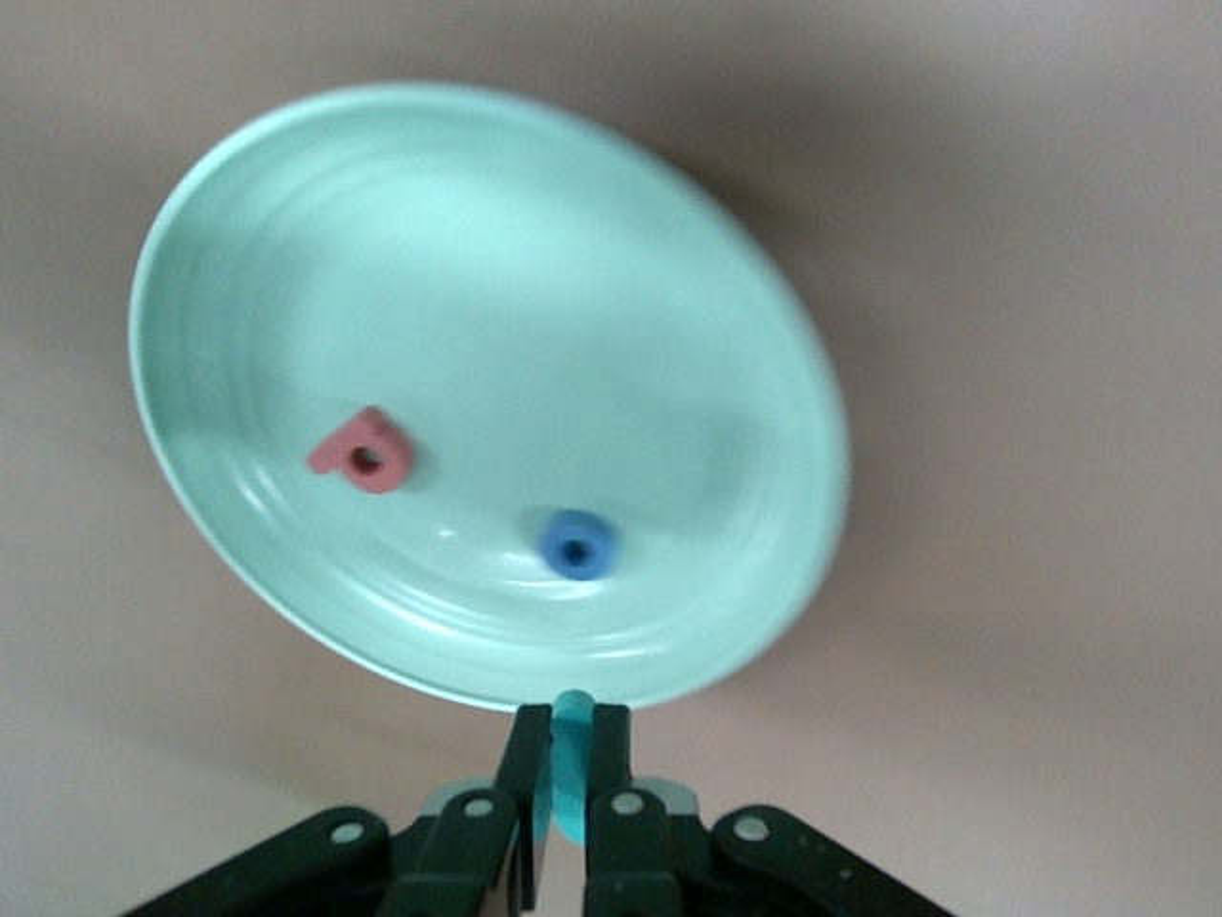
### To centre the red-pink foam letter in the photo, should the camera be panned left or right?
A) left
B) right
A

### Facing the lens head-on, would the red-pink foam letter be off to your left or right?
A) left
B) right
B

